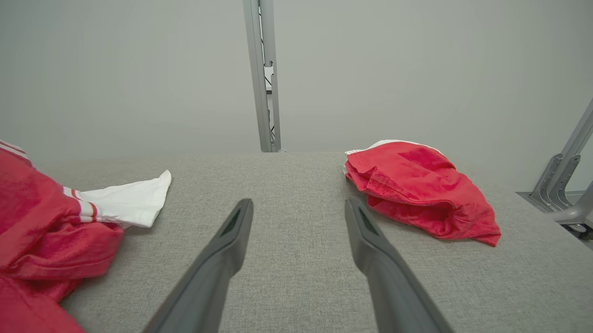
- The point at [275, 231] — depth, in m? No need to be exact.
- 0.24 m
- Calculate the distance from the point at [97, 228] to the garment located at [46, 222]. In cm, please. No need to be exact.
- 3 cm
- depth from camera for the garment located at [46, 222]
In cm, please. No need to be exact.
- 17 cm
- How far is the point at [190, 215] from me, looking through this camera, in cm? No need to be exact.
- 26 cm
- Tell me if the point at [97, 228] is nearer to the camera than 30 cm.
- yes
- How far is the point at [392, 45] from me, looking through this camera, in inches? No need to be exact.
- 24 in
